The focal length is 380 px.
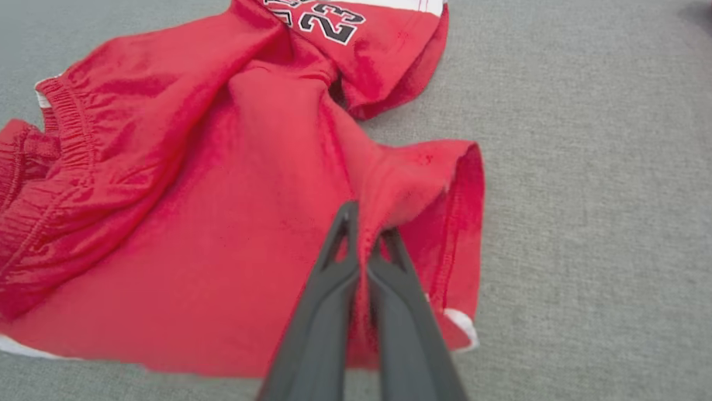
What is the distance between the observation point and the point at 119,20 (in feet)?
1.14

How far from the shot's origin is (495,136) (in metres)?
0.21

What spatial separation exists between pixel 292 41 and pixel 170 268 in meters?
0.14

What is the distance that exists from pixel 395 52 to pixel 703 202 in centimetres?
17.7

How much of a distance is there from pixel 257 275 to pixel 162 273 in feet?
0.18

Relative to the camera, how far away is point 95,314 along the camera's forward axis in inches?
7.44

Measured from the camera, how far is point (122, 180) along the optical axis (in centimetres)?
20.2

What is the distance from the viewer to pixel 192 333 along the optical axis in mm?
176

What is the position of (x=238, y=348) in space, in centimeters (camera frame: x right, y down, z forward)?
(-5.2, 6.5, 16.8)

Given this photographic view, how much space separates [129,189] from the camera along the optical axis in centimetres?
20.1

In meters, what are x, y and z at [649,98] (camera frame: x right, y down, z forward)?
(0.172, -0.060, 0.214)

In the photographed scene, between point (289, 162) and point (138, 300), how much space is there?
102 mm

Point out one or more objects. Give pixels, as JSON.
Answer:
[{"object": "pinched cloth", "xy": [383, 189]}]

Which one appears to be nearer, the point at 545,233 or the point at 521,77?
the point at 545,233

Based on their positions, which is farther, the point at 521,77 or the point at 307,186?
the point at 521,77

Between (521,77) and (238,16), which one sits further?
(238,16)

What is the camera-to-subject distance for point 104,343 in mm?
184

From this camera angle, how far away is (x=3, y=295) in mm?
189
